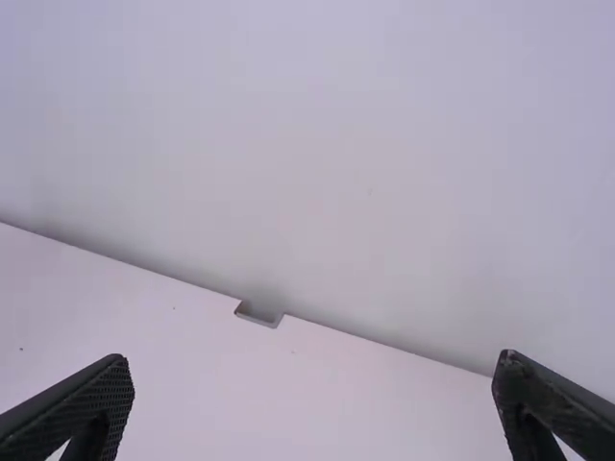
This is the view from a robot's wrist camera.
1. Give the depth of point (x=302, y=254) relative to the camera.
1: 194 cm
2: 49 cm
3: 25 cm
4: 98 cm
2
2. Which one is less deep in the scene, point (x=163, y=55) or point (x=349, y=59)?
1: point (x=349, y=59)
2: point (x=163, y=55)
1
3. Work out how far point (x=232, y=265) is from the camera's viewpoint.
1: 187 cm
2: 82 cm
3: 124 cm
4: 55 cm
4
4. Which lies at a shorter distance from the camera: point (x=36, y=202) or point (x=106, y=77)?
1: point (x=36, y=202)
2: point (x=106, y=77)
2
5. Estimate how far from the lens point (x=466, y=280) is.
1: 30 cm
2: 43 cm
2
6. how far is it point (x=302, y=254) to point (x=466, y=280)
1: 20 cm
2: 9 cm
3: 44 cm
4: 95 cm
1
